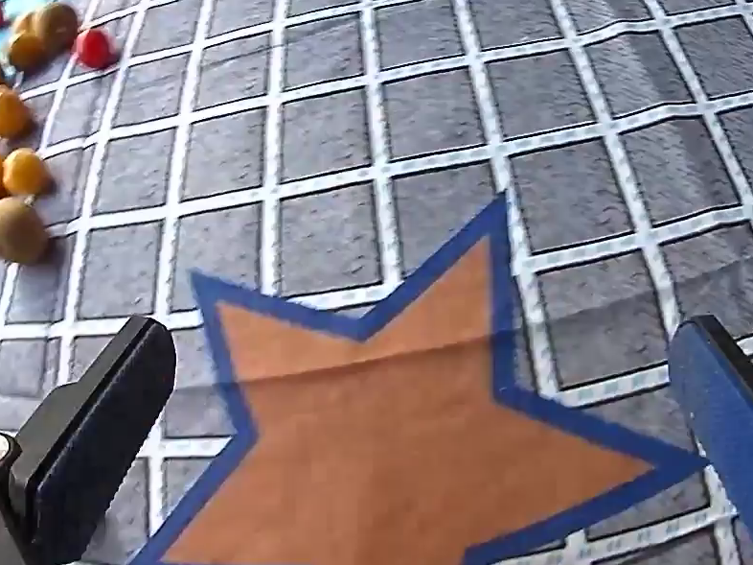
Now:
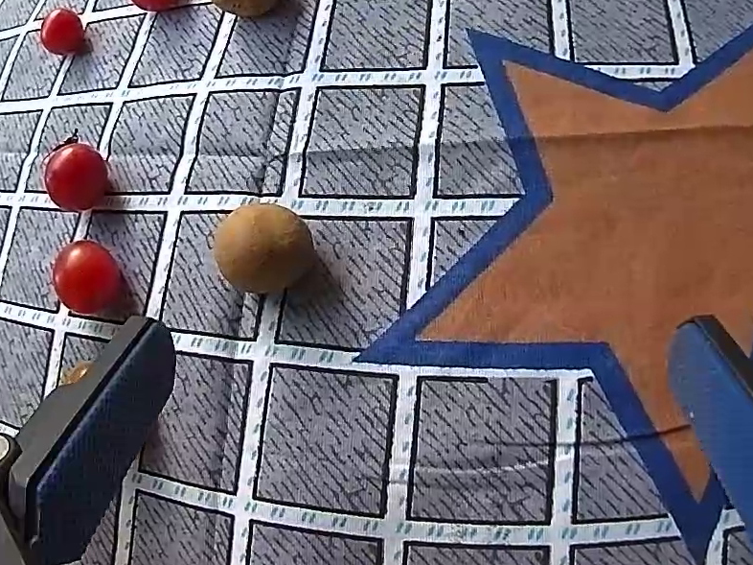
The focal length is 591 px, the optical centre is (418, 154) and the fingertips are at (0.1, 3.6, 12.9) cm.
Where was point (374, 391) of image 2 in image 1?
out of view
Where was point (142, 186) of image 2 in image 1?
out of view
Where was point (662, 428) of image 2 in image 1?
out of view
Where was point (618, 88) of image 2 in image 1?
[319, 321]
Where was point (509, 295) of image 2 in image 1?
[227, 526]
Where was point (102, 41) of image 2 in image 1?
out of view
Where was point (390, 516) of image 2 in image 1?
out of view
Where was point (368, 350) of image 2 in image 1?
out of view
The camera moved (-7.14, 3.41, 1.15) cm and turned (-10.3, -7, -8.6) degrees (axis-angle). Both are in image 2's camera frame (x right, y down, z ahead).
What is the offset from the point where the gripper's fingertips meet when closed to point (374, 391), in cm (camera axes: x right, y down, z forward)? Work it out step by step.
In image 1: out of view, so can't triangulate
Depth ≈ 13.9 cm
Right of the camera ≈ -1.1 cm
Down from the camera ≈ 5.9 cm
From the fingertips = (right, down, depth) − fingertips = (-1.1, 5.9, 13.9) − (0.1, 3.6, 12.9) = (-1.2, 2.3, 1.0) cm
Is that point where the fingertips would close? no
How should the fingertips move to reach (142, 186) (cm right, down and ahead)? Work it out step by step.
In image 1: out of view, so can't triangulate
Depth ≈ 17.8 cm
Right of the camera ≈ -9.0 cm
Down from the camera ≈ 1.0 cm
From the fingertips = (right, down, depth) − fingertips = (-9.0, 1.0, 17.8) − (0.1, 3.6, 12.9) = (-9.1, -2.6, 4.9) cm
Is that point where the fingertips would close? no
